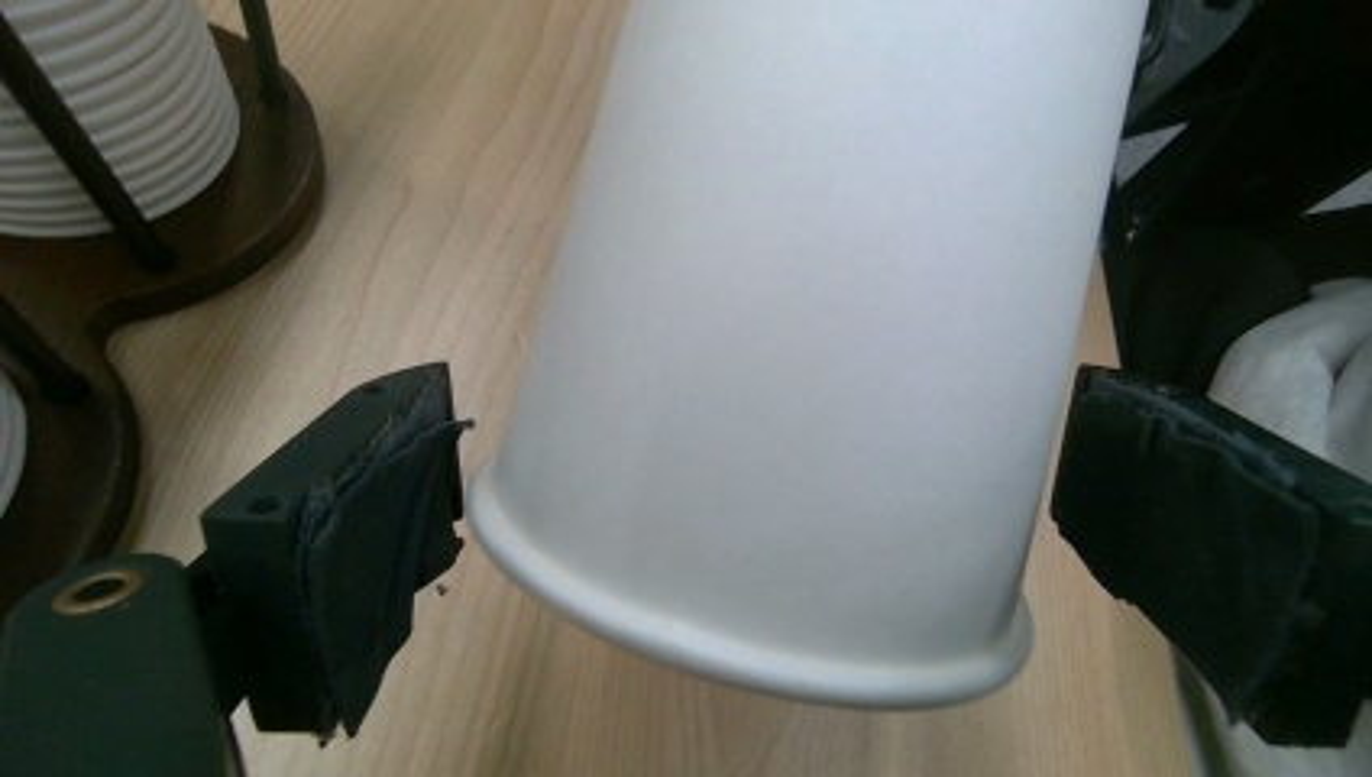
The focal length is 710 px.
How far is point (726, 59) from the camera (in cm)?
7.3
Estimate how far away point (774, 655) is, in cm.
7.4
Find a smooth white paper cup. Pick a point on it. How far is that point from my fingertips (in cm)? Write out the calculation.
Where the fingertips would meet: pixel (746, 435), depth: about 11.4 cm
Smooth white paper cup: pixel (755, 493), depth: about 7.4 cm
Ahead = object depth - fingertip depth = 7.4 - 11.4 = -4.0 cm
Right of the fingertips: about -0.2 cm
Down from the fingertips: about 0.4 cm
Distance = sqrt(ahead^2 + right^2 + down^2) = sqrt((-4.0)^2 + (-0.2)^2 + 0.4^2) = 4.0 cm
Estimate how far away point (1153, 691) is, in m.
0.198
